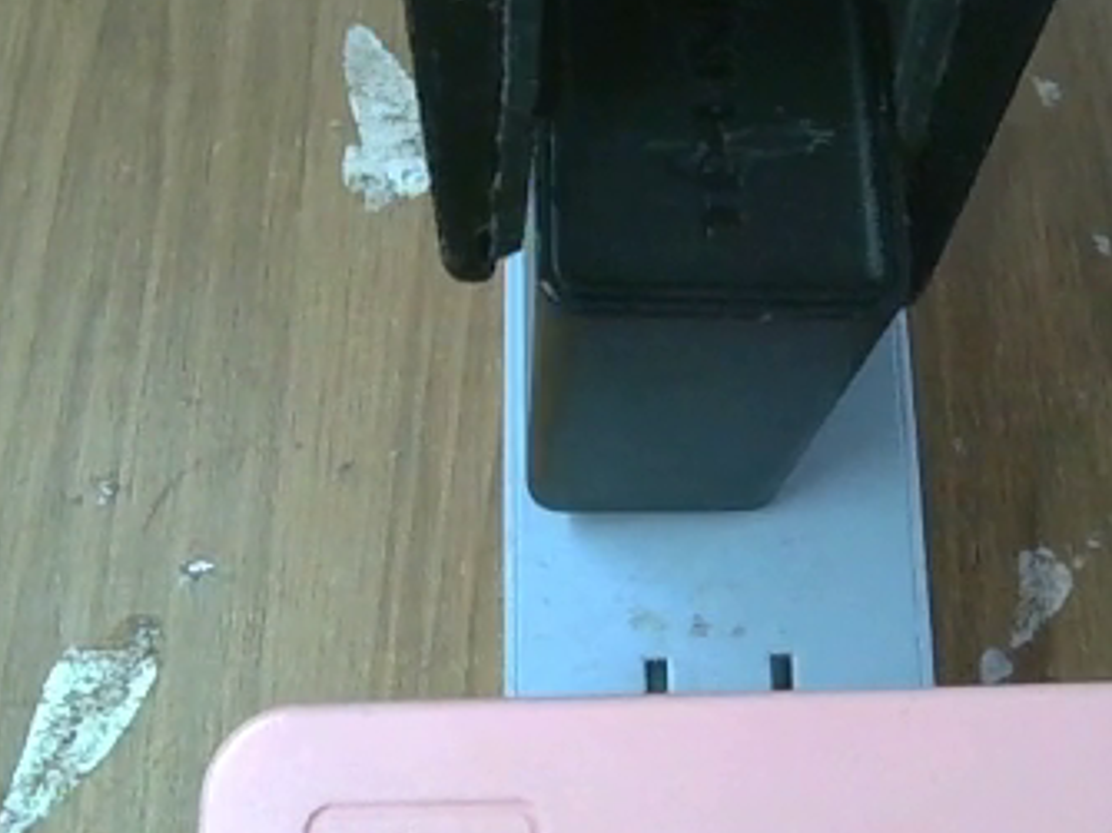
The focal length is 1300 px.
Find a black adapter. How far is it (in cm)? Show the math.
Location: (715, 253)
Edges: (537, 149), (892, 156)
Apparent span = √((892 - 537)² + (156 - 149)²) = 355 px
Actual span ≈ 2.4 cm
Distance = focal length · actual span / apparent span = 1300 · 2.4 / 355 = 8.8 cm
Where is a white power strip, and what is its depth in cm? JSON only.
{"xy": [798, 592], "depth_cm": 12.8}
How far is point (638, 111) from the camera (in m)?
0.090
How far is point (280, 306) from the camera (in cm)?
18.5
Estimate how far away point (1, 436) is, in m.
0.179
